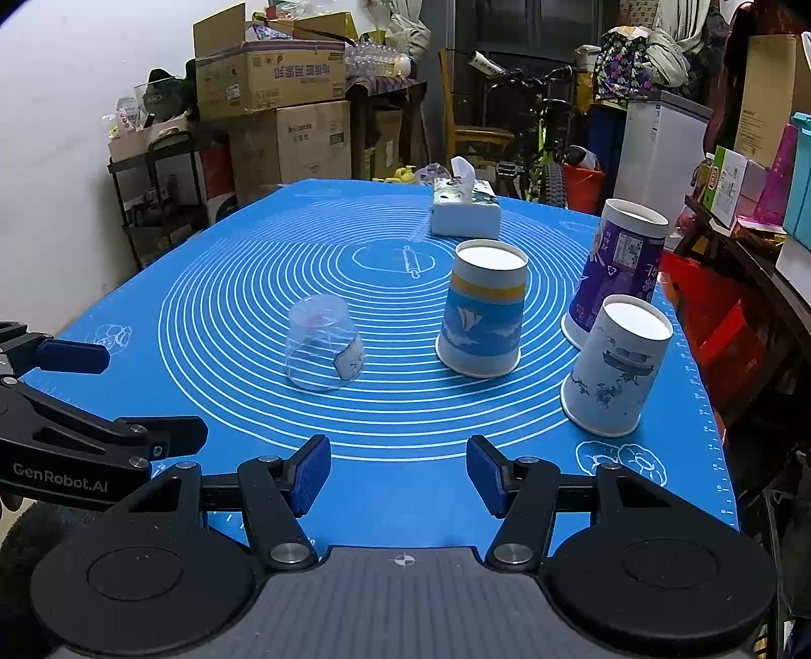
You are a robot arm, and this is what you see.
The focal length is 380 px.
One person says the white-blue cup at [613, 365] is left of the blue sailboat cup at [482, 309] in the camera view; another says right. Which word did the mistaken person use: right or left? Answer in JSON.
Answer: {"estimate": "left"}
Asked to hand over the right-hand one of the two as seen in the picture, which would you give, the blue sailboat cup at [482, 309] or the white-blue cup at [613, 365]? Answer in JSON.
Answer: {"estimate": "the white-blue cup"}
Cropping away the lower part of the picture bit by bit, which of the white-blue cup at [613, 365] or the purple cup at [618, 264] is the last to remain? Answer in JSON.
Answer: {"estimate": "the purple cup"}
